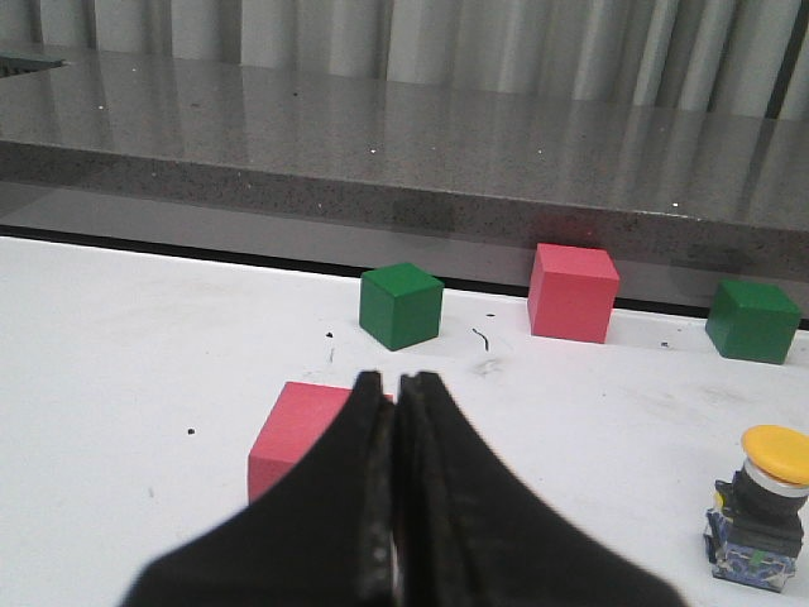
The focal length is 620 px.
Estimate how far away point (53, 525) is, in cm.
31.1
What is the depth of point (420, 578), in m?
0.081
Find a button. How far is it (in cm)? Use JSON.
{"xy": [764, 508], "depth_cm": 29.6}
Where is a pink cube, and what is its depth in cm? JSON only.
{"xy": [297, 436], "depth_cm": 29.5}
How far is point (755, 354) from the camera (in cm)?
50.8
